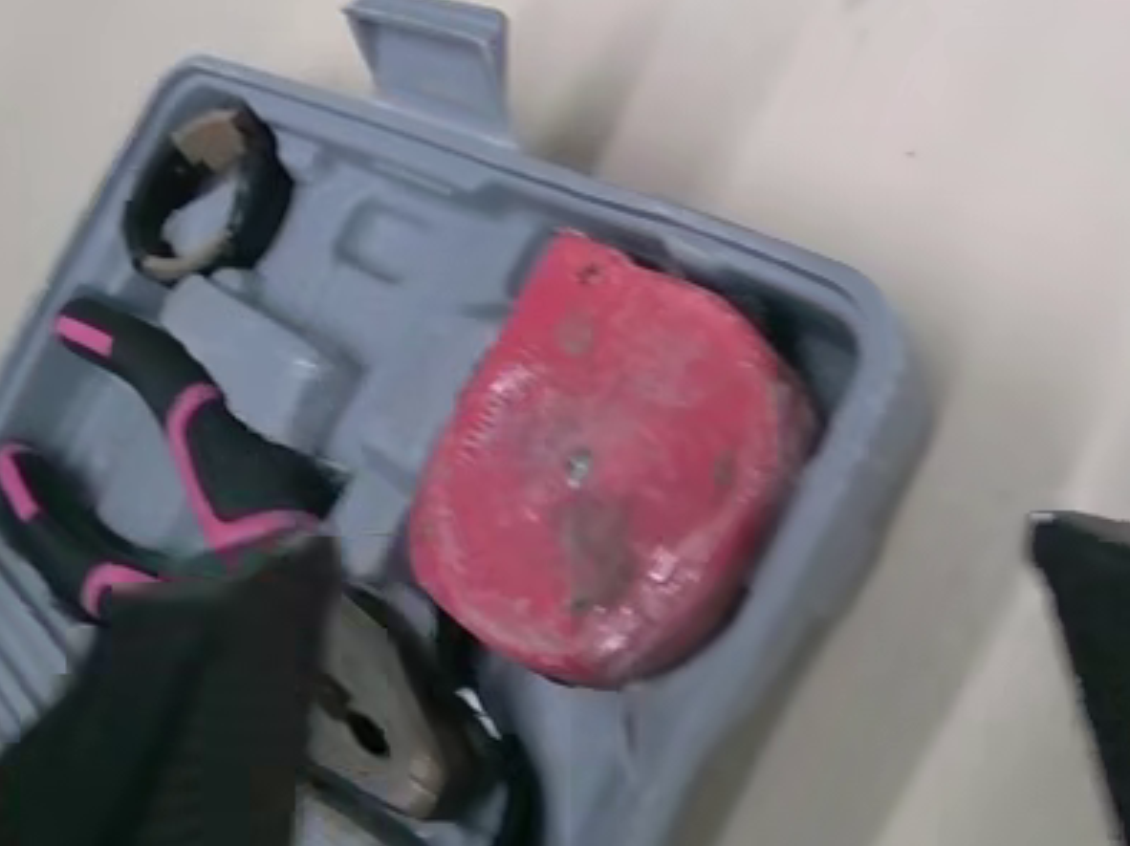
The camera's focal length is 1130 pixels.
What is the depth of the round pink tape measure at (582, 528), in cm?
14.9
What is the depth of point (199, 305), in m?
0.230
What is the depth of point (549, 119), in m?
0.208
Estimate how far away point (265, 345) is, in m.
0.213
